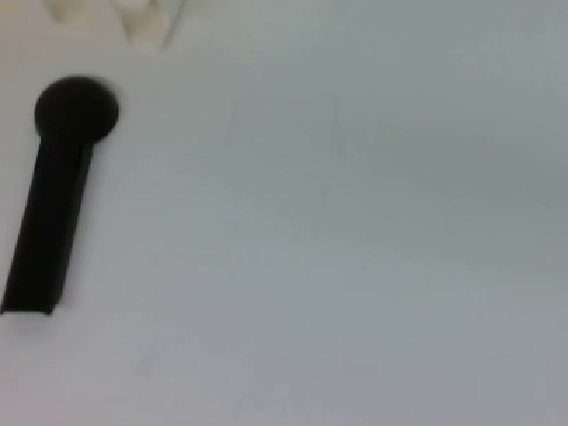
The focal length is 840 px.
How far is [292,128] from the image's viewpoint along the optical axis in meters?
0.460

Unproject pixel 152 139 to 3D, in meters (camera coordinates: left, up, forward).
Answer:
(0.071, 0.040, 0.462)

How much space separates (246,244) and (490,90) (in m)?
0.160

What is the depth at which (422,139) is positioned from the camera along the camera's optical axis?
45.0 cm

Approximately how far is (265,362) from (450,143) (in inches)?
5.99

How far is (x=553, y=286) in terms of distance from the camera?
0.408 m

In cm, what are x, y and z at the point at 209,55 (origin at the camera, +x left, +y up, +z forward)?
(4.3, 9.1, 48.5)

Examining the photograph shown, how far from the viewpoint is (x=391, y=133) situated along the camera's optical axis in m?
0.453

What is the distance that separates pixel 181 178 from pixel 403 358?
0.490 ft

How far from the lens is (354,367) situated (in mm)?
397

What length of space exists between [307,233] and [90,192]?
0.117 metres

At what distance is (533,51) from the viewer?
18.50 inches

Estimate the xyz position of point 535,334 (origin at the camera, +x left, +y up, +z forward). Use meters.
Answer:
(-0.118, -0.057, 0.398)

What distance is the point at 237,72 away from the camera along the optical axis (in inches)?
18.86

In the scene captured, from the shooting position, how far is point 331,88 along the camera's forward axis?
0.470 meters

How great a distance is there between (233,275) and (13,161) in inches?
5.42

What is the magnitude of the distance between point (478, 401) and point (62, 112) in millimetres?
263

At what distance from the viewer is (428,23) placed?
48.4 cm
